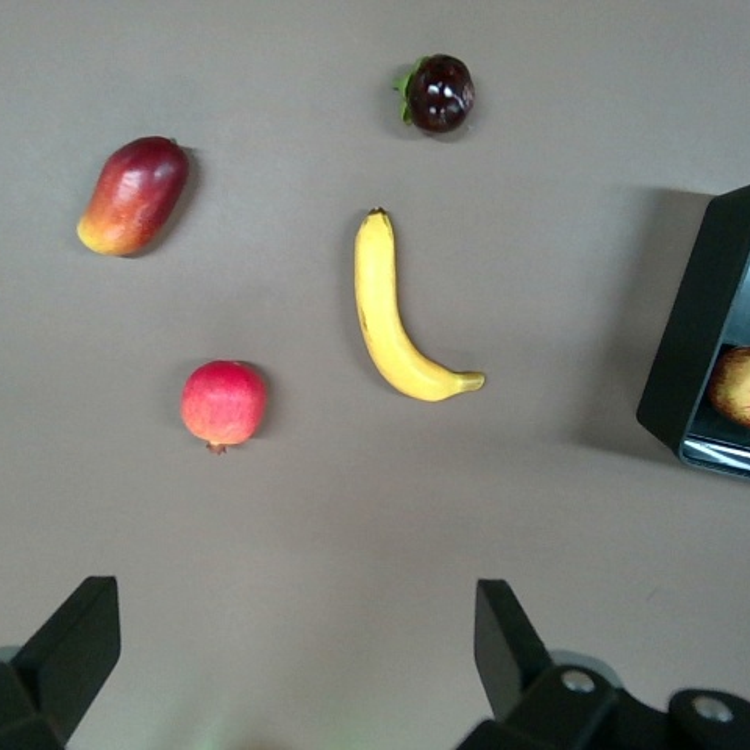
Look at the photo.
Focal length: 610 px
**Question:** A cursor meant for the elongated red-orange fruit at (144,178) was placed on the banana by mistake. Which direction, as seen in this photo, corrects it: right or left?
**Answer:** left

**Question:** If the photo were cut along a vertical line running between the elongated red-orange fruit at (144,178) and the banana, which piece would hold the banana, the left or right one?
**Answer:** right

